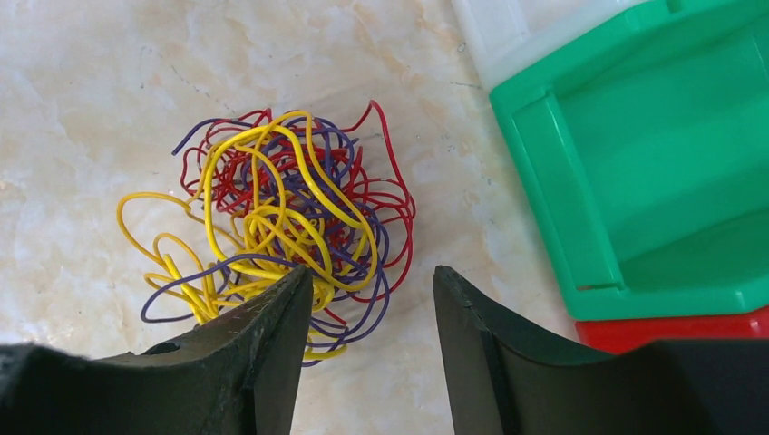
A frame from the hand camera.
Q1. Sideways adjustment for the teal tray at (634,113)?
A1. 147 mm to the right.

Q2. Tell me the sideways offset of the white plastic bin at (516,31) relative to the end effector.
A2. 64 mm to the right.

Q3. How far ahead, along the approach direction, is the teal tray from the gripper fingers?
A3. About 109 mm.

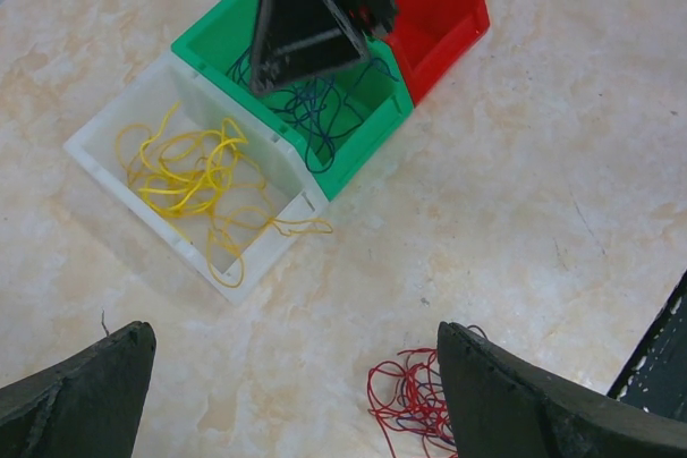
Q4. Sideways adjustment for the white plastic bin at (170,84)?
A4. 106 mm to the left.

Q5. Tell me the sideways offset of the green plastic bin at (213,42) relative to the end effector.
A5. 72 mm to the left.

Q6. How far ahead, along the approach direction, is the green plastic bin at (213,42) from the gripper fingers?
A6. About 355 mm.

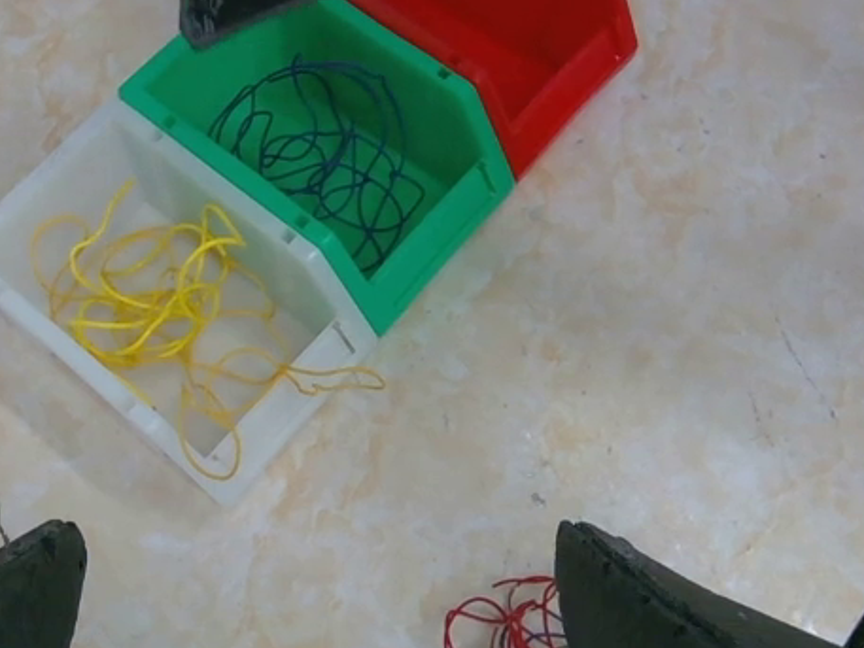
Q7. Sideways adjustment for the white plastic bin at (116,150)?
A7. 106 mm to the left.

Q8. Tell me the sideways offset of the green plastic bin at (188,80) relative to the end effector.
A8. 71 mm to the left.

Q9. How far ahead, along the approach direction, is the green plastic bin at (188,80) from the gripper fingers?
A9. About 355 mm.

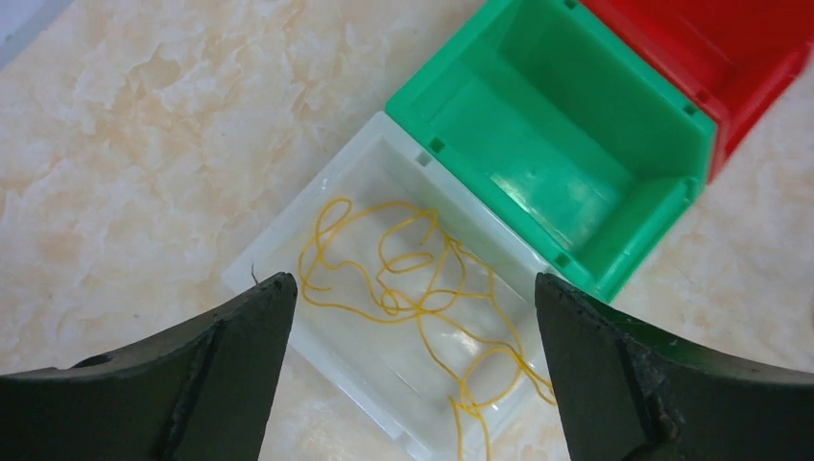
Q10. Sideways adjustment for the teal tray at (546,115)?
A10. 97 mm to the right.

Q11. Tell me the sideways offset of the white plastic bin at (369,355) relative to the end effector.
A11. 30 mm to the left.

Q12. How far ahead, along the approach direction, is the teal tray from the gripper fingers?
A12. About 178 mm.

